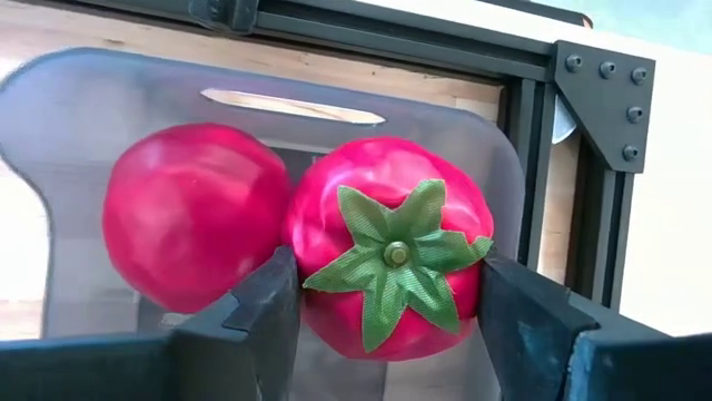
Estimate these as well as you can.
Input: What's the distance from my viewpoint to the green-topped red fruit @ (388, 256)?
Output: 9.0 centimetres
Input: The spot at (597, 71) — depth?
Output: 18.7 centimetres
Input: From where the camera is, is the spot at (546, 40) the more distant one compared to the spot at (95, 35)?
Output: Yep
Input: Depth reading at the spot at (555, 295)?
Output: 7.4 centimetres
Input: Tell me how far into the scene the spot at (359, 333) sits, measured from the camera.
Output: 9.3 centimetres
Input: How far away does the spot at (422, 365) sit from the point where this was shot?
Output: 19.2 centimetres
Input: From the green-topped red fruit @ (388, 256), how far is the spot at (597, 71)?
Output: 17.2 centimetres
